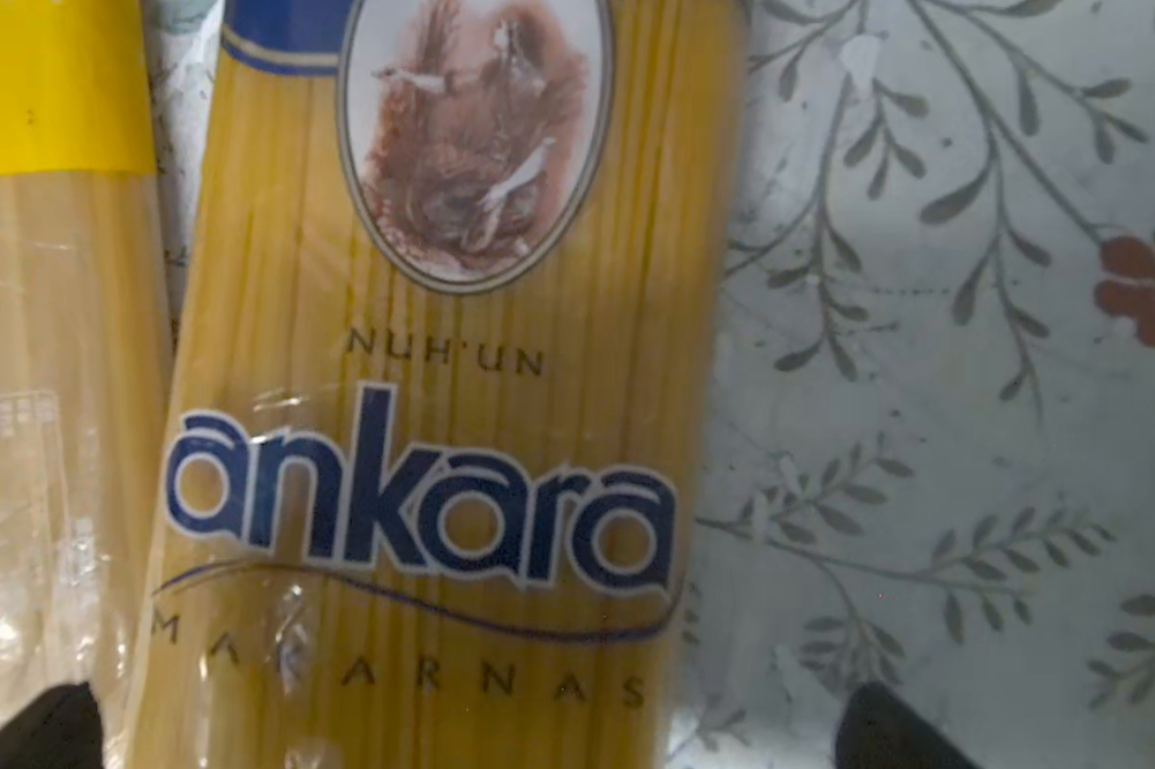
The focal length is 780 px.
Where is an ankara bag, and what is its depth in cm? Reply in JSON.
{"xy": [441, 330], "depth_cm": 11.2}
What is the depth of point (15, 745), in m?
0.078
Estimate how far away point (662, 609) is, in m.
0.111
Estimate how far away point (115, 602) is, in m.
0.127
